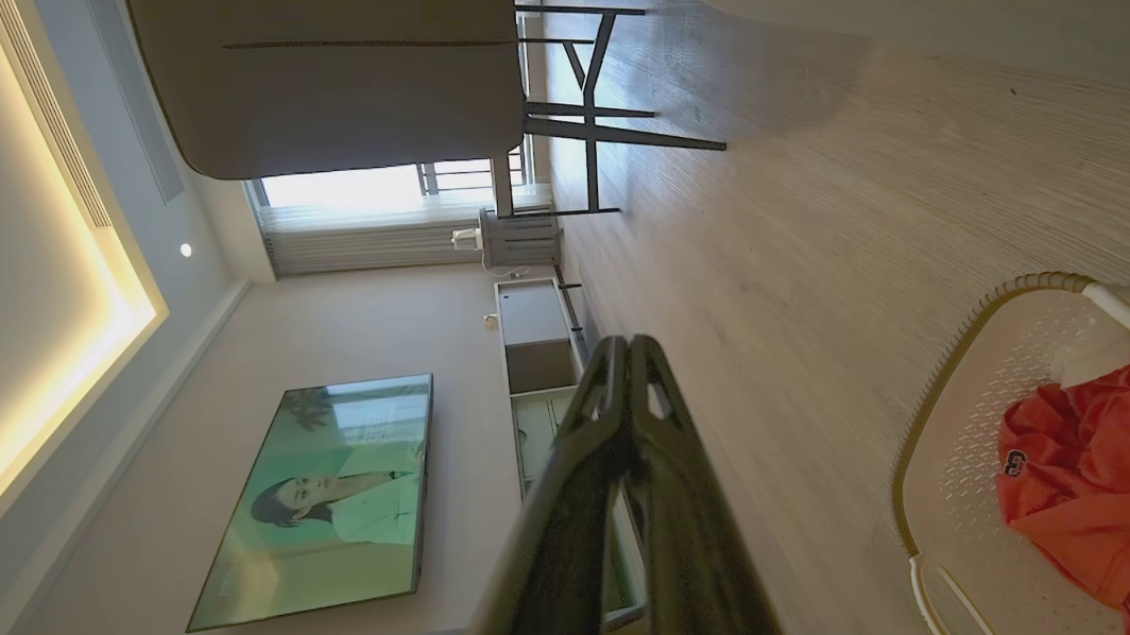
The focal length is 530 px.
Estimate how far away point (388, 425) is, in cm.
266.7
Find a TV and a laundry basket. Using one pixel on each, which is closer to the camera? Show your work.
TV: at (321, 544), depth: about 208.6 cm
Laundry basket: at (995, 597), depth: about 41.8 cm
Depths: 41.8 < 208.6
Closer: laundry basket
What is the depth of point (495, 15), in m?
0.89
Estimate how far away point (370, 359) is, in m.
3.25
